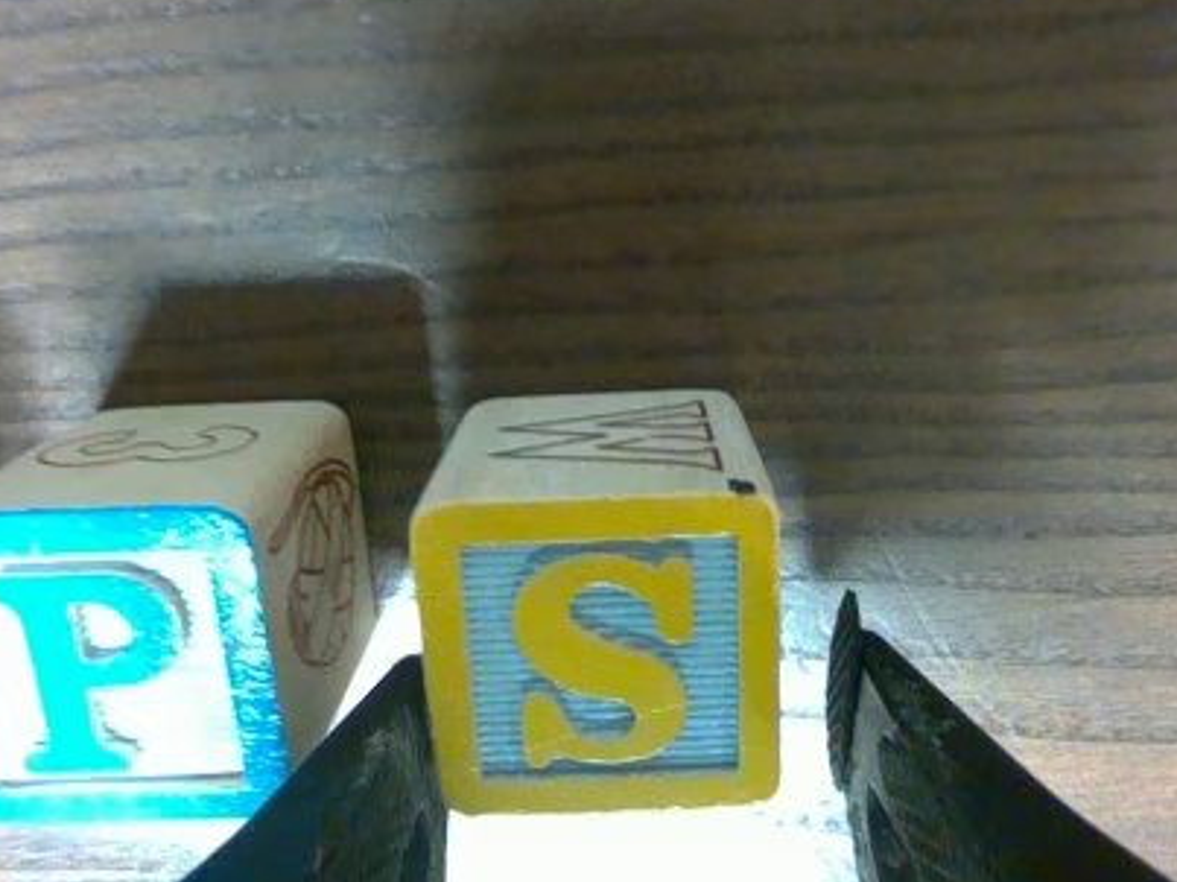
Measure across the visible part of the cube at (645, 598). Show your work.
True span ≈ 2.9 cm
Endpoints: (421, 609), (777, 593)
Span in the image = √((777 − 421)² + (609 − 593)²) = 356 px
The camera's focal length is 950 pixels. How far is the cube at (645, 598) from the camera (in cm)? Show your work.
Distance = focal length × true span / span in the image = 950 × 2.9 / 356 = 7.7 cm
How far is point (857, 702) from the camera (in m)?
0.087
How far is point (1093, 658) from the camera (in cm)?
11.2
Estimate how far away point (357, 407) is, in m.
0.104
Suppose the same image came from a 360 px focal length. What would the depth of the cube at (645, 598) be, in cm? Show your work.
Distance = focal length × true span / span in the image = 360 × 2.9 / 356 = 2.9 cm
